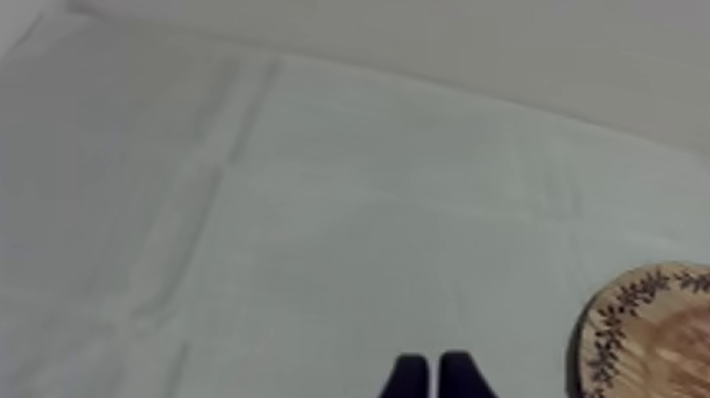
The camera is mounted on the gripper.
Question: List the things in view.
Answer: White cloth, round wooden object with leafy pattern, black gripper tips

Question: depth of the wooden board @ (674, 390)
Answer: The range from the camera to the wooden board @ (674, 390) is 14.5 inches.

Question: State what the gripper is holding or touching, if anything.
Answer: The gripper does not appear to be holding anything.

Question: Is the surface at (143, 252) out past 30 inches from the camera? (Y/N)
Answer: N

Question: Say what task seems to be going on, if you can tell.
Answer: Unclear; no task is evident

